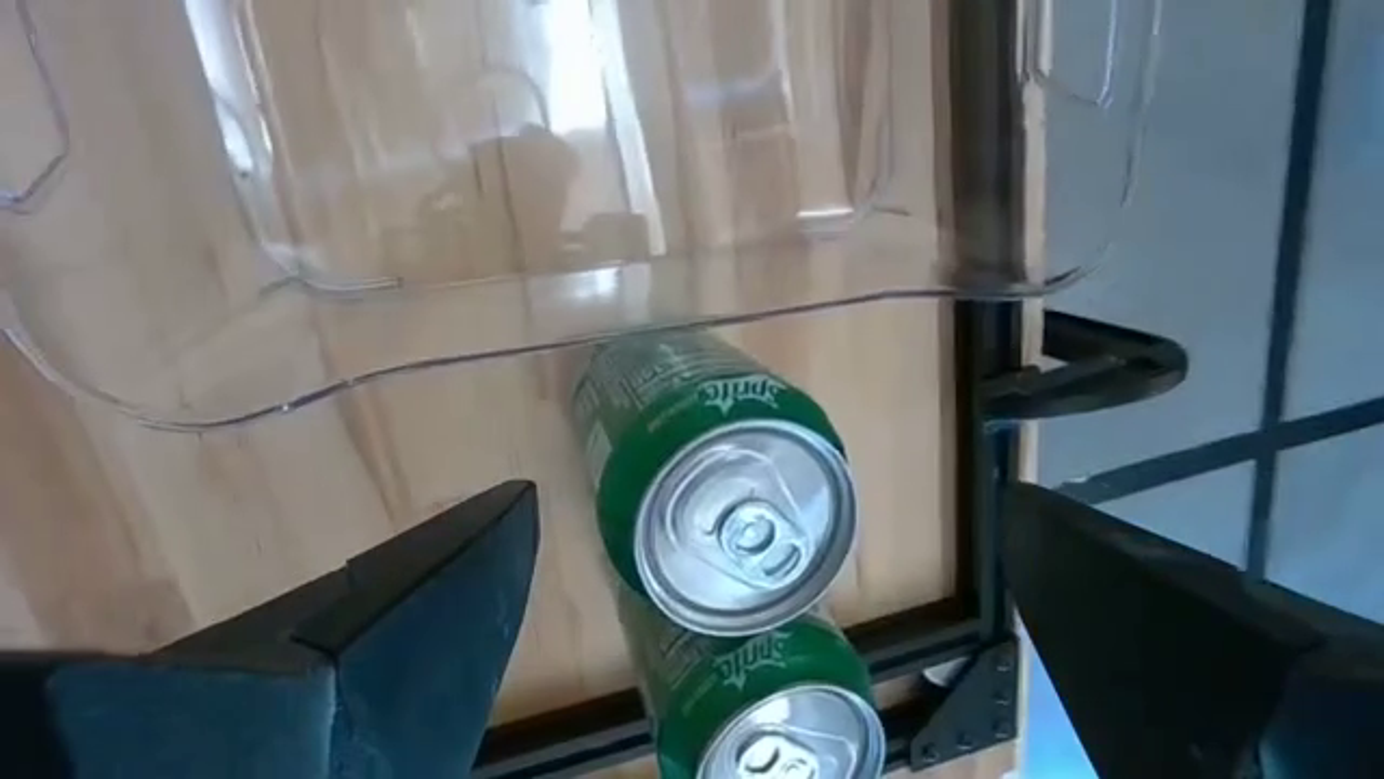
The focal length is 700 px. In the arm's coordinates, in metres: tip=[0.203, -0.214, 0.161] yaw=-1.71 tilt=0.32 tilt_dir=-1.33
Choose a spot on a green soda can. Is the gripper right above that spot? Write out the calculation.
Green soda can: pixel (723, 483)
Going straight down, the gripper lands at: (693, 435)
Offset right in the image ~ 0.005 m
Offset up in the image ~ -0.010 m
Image right, in the arm's axes = (cos(yaw), sin(yaw)) = (cos(-1.71), sin(-1.71)) = (-0.139, -0.990)
Image up, in the arm's axes = (-sin(yaw), cos(yaw)) = (0.990, -0.139)
Move = offset right * image right + offset up * image up = 0.005 * (-0.139, -0.990) + (-0.010) * (0.990, -0.139) = (-0.011, -0.004) m
Target = tip + move = (0.203, -0.214) + (-0.011, -0.004) = (0.192, -0.218) m
Distance to move = sqrt((-0.011)**2 + (-0.004)**2) = 0.012 m
Lined up (within 0.02 m)? 0.012 < 0.02, so yes
